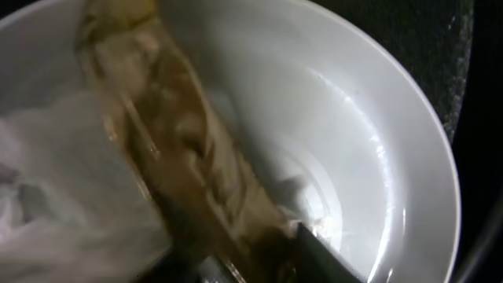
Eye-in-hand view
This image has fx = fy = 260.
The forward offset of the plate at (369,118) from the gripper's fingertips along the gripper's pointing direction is 2.0 centimetres.
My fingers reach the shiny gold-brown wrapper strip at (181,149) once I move 2.0 centimetres left, 3.7 centimetres up and 0.3 centimetres back.
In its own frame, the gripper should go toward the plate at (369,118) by 4.6 centimetres right and 3.9 centimetres up.
